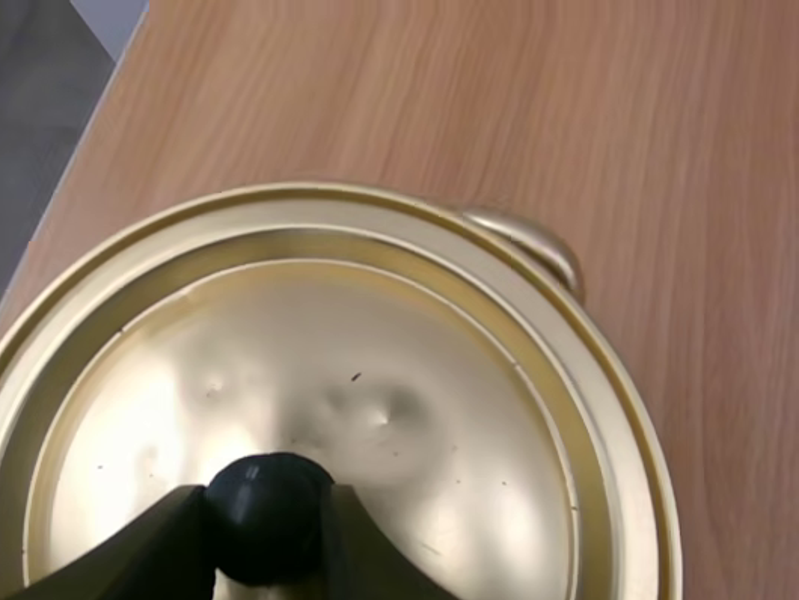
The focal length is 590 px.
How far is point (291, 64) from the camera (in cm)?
30.0
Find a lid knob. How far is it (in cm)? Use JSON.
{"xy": [270, 495], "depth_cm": 11.4}
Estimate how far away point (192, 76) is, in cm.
31.2
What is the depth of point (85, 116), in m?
1.33
